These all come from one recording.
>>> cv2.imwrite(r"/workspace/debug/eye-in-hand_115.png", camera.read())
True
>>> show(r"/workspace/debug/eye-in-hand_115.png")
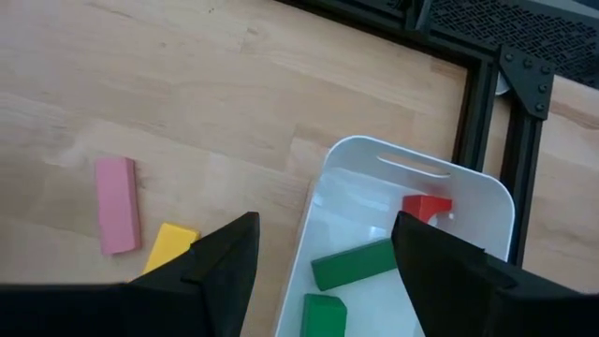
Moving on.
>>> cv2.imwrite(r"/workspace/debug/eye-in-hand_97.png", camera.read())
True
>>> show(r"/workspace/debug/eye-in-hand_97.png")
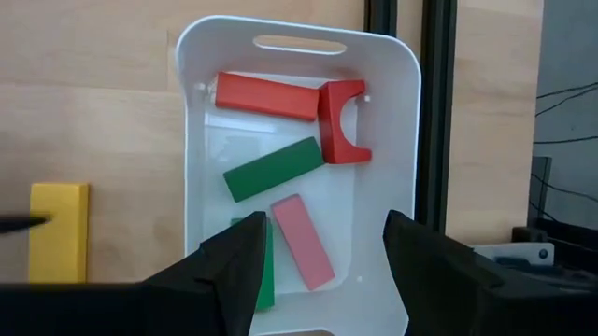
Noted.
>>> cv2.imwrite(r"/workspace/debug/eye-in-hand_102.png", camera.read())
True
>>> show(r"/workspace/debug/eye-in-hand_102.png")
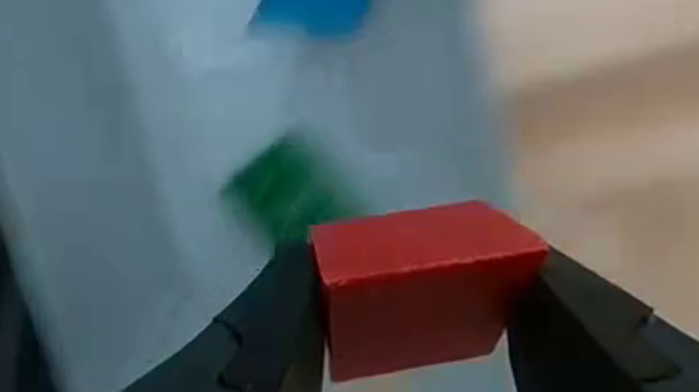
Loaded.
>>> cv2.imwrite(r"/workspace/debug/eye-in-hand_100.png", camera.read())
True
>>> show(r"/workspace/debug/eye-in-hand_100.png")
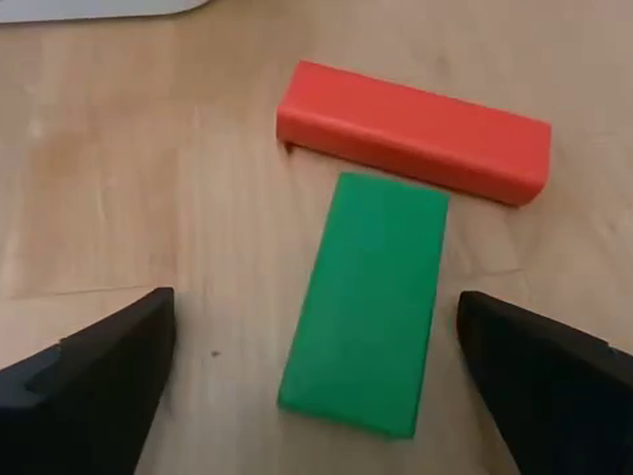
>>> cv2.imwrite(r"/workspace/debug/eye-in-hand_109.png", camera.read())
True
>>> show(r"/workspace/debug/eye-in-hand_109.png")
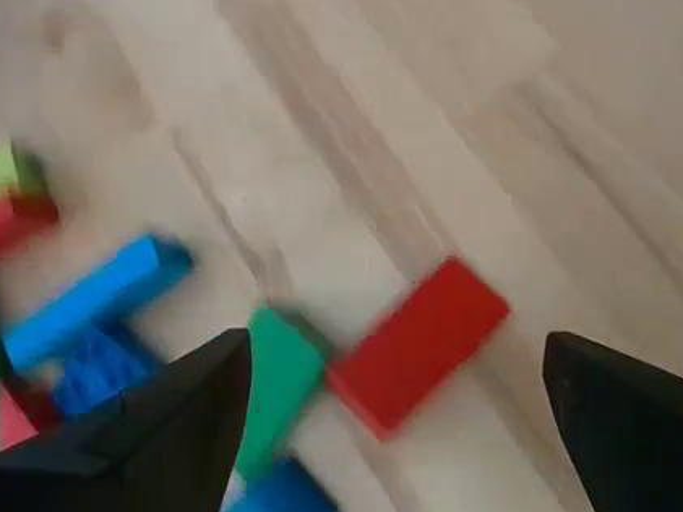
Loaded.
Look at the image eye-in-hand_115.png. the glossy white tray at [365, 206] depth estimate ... 27.7 cm
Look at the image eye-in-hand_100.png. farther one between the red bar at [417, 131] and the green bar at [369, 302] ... the red bar
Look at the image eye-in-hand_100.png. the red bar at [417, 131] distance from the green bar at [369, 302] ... 4.9 cm
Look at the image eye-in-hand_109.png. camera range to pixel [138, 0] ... 24.2 cm
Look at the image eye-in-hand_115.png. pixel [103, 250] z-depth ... 23.1 cm
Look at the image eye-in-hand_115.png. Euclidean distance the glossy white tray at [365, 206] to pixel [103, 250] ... 21.8 cm
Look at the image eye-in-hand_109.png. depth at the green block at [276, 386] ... 17.6 cm
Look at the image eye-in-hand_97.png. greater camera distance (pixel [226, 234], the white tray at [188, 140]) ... the white tray at [188, 140]
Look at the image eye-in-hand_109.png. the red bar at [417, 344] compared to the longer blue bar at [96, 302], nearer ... the red bar
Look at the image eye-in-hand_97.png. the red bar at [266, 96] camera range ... 22.6 cm
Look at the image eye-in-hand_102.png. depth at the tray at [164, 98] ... 23.9 cm
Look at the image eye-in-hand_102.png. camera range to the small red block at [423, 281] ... 8.6 cm
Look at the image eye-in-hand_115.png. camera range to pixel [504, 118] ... 31.1 cm
